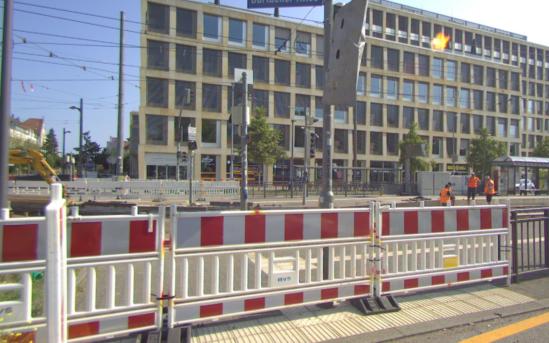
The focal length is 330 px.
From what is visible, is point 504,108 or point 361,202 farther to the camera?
point 504,108

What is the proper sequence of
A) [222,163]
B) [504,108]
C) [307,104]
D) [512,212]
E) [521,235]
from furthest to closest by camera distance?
[504,108], [307,104], [222,163], [512,212], [521,235]

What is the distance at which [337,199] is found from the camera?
59.1ft

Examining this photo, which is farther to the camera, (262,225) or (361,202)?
(361,202)

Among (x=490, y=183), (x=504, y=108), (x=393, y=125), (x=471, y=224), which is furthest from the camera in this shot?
(x=504, y=108)

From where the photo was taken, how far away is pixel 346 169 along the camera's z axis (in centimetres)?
4155

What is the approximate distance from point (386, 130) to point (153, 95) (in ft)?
96.6

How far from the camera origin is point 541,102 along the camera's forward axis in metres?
71.6

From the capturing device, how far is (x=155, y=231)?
1141cm

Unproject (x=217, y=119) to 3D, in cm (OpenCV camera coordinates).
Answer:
(-630, -550, 3629)

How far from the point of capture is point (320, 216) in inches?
131

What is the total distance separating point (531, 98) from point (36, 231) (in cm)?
8956

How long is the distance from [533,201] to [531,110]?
65.6 m

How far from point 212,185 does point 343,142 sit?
26.4 m

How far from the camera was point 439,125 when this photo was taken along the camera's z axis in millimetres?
47350

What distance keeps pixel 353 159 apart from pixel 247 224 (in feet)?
82.9

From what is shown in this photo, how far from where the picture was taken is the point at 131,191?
59.7ft

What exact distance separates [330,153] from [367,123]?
6751mm

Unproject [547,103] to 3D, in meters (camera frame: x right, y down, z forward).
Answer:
(62.30, -14.93, 72.35)

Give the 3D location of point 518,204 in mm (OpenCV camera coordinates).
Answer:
(12980, 1713, 16924)

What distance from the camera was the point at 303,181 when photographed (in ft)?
55.4

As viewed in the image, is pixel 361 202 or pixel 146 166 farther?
pixel 146 166

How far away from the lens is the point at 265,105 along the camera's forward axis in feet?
125
